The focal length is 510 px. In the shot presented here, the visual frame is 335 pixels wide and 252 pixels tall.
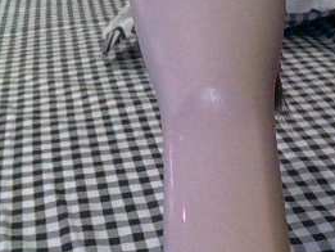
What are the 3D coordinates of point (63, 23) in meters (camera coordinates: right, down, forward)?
(-0.193, -0.187, 0.983)

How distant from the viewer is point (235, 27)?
4.10 inches

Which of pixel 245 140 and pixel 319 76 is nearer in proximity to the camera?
pixel 245 140

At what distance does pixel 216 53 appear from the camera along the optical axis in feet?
0.34

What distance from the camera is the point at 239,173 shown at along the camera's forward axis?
9.0 cm

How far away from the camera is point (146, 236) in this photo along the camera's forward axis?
0.45m

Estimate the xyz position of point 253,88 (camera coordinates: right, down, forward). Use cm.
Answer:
(1.7, -0.7, 10.0)

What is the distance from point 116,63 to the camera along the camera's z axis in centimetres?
81.0

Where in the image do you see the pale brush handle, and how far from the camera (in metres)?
(212, 130), 0.095 metres

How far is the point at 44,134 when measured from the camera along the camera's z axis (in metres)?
0.62

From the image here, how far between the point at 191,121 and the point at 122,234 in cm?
37.3

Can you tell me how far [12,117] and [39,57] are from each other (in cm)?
20.4

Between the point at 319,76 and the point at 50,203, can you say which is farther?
the point at 319,76

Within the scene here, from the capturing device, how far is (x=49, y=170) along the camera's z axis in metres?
0.55

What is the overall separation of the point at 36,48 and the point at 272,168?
829mm

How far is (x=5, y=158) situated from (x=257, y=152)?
0.52 meters

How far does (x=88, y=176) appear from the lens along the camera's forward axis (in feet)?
1.76

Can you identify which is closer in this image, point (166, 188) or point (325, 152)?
point (166, 188)
